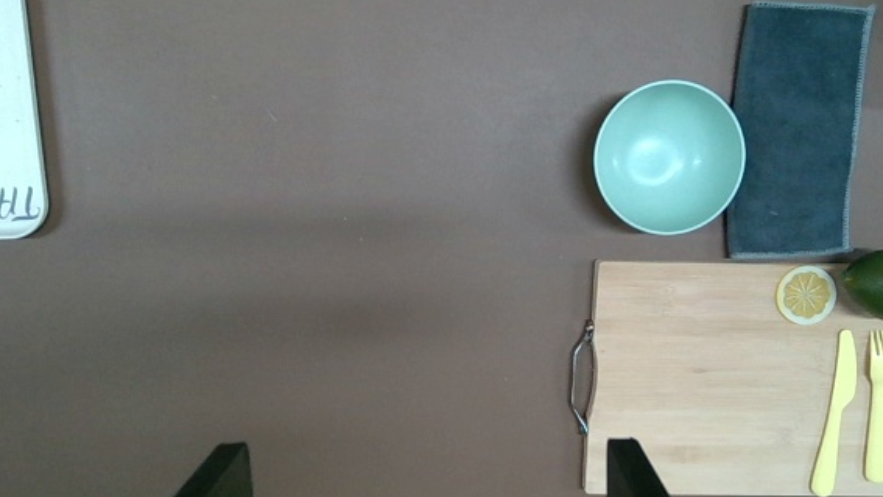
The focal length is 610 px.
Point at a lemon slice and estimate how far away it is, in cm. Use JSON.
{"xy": [804, 293], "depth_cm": 57.8}
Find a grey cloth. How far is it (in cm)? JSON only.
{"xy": [801, 64], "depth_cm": 56.2}
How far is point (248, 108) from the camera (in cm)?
55.4
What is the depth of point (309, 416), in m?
0.59
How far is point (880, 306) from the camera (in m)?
0.54
